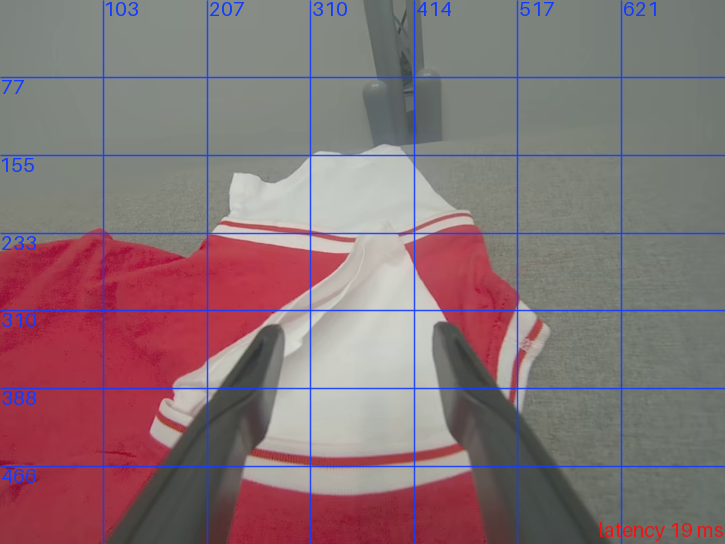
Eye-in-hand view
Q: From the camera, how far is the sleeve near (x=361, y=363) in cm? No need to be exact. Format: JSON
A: {"result_cm": 17}
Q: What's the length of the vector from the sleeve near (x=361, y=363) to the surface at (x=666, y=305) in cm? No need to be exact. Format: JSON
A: {"result_cm": 14}
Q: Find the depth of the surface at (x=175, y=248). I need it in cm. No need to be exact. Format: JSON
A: {"result_cm": 25}
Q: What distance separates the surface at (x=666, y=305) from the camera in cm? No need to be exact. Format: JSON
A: {"result_cm": 17}
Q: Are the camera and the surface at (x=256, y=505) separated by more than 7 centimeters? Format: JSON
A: {"result": true}
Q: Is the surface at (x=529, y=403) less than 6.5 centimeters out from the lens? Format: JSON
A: {"result": false}
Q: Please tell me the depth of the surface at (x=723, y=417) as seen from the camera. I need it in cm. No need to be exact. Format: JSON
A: {"result_cm": 14}
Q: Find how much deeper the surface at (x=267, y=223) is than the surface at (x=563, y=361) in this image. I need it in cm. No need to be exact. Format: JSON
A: {"result_cm": 8}
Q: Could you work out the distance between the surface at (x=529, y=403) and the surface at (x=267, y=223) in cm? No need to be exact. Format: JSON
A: {"result_cm": 18}
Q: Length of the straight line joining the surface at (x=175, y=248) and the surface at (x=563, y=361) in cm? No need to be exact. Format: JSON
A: {"result_cm": 24}
